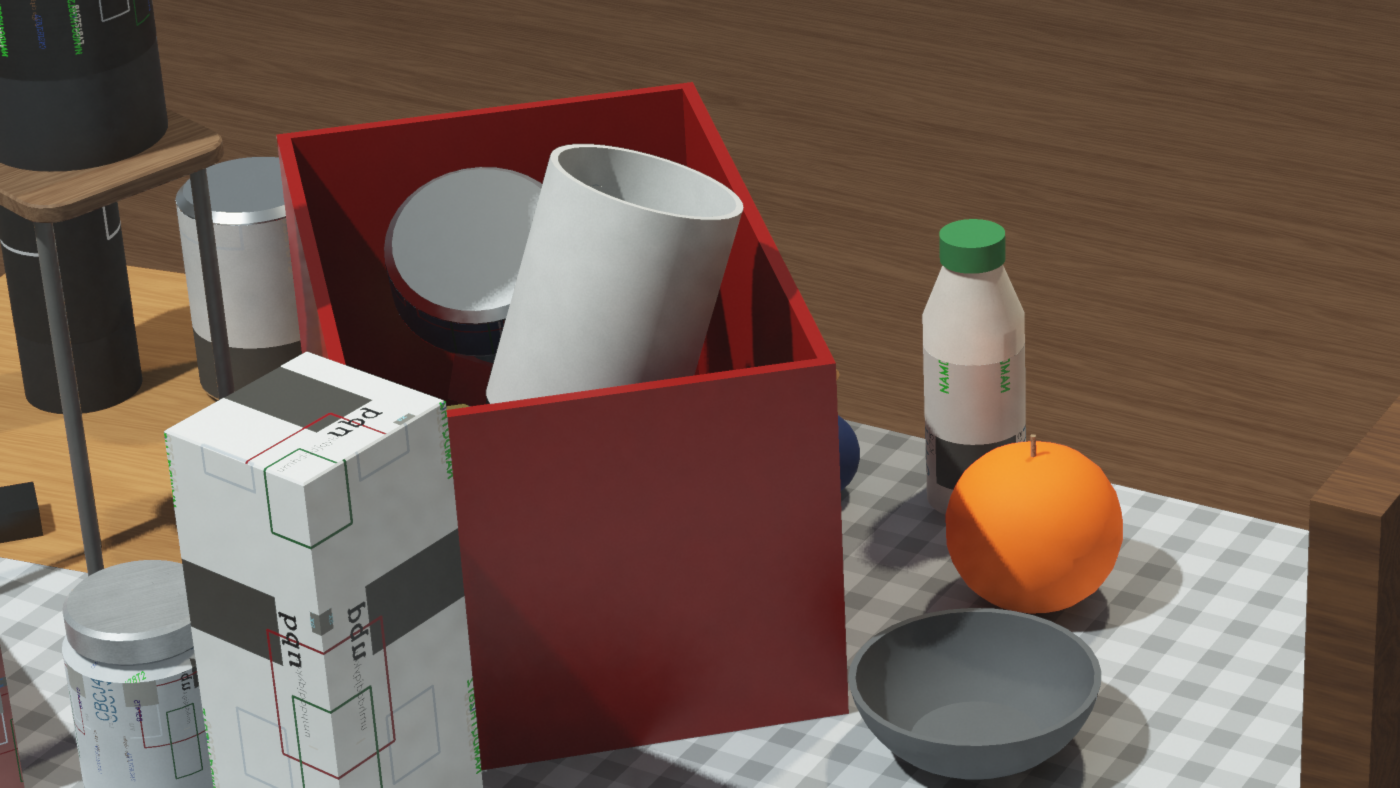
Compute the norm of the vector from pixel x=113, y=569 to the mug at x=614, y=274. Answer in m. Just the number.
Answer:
0.24
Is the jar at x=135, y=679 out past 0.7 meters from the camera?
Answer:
yes
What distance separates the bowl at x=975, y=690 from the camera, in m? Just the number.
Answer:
1.52
